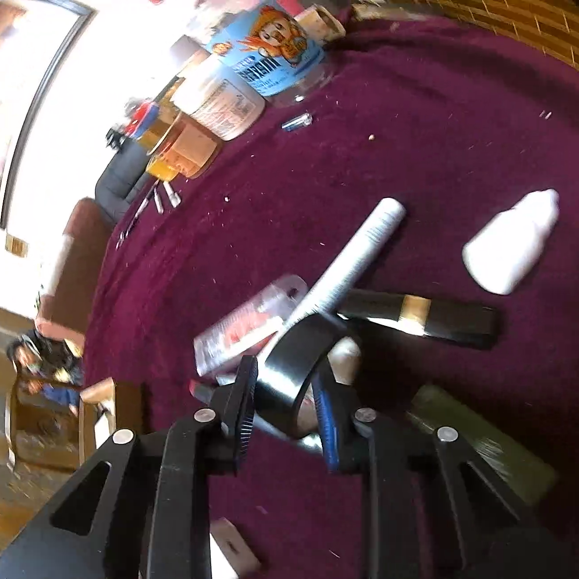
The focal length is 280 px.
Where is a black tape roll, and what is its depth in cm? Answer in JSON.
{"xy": [300, 350], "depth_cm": 10.6}
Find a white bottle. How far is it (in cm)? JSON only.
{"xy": [506, 248], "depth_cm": 8.2}
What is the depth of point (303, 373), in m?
0.100
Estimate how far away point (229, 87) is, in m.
0.260
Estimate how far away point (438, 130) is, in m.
0.138
